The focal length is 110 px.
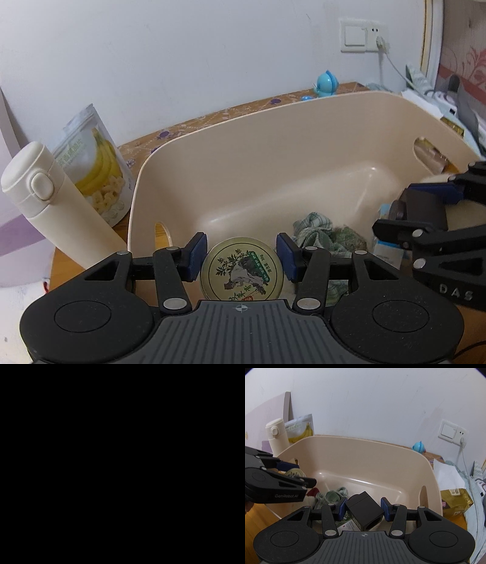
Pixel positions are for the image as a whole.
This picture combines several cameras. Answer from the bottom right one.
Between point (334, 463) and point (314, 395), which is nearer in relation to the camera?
point (334, 463)

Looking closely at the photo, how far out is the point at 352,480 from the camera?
0.990ft

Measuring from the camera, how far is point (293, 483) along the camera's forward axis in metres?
0.126

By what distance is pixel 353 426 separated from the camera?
491 mm

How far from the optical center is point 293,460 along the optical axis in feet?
0.761

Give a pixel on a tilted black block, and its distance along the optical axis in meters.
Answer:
(365,508), 0.115 meters

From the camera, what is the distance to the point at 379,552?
0.142 ft

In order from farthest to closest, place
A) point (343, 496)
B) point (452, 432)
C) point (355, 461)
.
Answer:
1. point (452, 432)
2. point (355, 461)
3. point (343, 496)

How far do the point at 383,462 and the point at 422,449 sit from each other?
231 mm

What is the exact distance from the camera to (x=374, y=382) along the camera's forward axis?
1.113 ft

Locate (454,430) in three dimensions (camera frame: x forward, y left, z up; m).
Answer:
(0.357, -0.409, 0.196)

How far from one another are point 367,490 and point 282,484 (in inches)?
8.09

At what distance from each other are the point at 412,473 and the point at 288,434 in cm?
40.6

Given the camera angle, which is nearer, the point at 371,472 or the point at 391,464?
the point at 391,464

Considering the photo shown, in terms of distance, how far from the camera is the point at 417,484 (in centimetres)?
21.8

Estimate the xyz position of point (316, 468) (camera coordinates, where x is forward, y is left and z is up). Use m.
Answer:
(0.308, 0.139, 0.018)

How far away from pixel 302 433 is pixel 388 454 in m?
0.314

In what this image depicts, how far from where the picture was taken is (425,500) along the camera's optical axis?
168 mm
